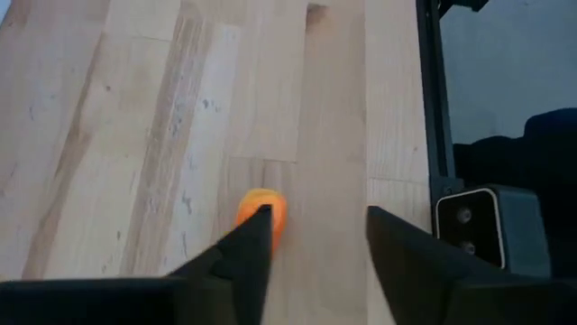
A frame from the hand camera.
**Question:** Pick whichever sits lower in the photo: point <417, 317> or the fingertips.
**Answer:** Point <417, 317> is lower in the photo.

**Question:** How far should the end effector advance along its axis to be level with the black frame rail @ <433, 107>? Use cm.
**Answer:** The remaining forward travel before the fingers are even with the black frame rail @ <433, 107> is 11.6 cm.

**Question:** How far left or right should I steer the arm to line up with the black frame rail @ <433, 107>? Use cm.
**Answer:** I need to move sideways to line up with the black frame rail @ <433, 107>, and the move is 9.3 cm to the right.

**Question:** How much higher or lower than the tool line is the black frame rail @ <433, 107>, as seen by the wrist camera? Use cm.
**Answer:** Viewed through the wrist-mounted camera, the black frame rail @ <433, 107> is displaced vertically from the gripper's boresight by 2.2 cm up.

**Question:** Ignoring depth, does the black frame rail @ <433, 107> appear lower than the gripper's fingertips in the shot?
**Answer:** No.

